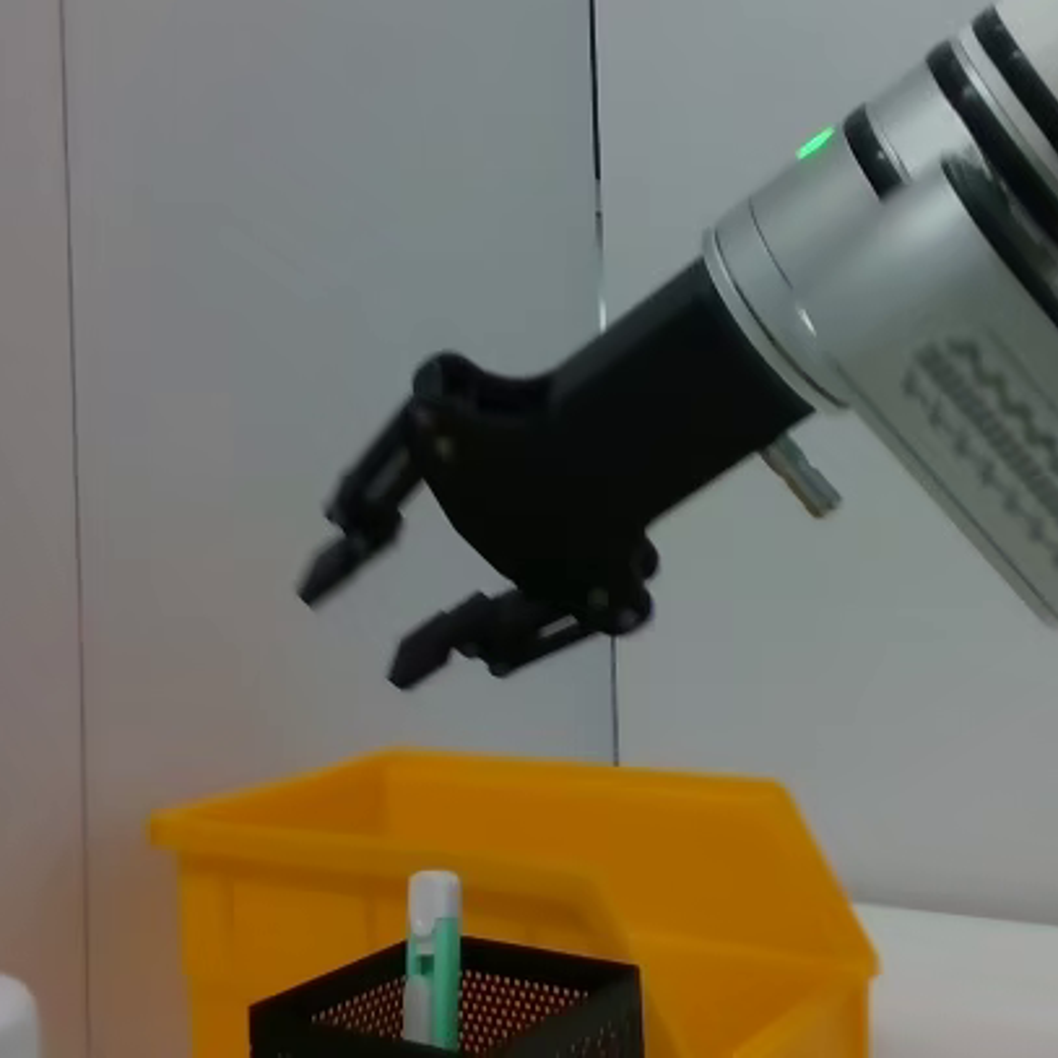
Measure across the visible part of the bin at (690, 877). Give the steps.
Actual size ≈ 23.3 cm
Edge pixels: (180, 904), (846, 904)
Size in the image = 846 − 180 = 666 px
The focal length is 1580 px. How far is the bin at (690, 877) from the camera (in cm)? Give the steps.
Depth = focal length × actual size / size in the image = 1580 × 23.3 / 666 = 55.3 cm
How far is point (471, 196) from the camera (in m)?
0.829
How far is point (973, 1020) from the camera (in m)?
0.670
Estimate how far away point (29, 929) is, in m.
0.564
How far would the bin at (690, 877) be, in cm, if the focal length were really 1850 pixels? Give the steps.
Depth = focal length × actual size / size in the image = 1850 × 23.3 / 666 = 64.7 cm
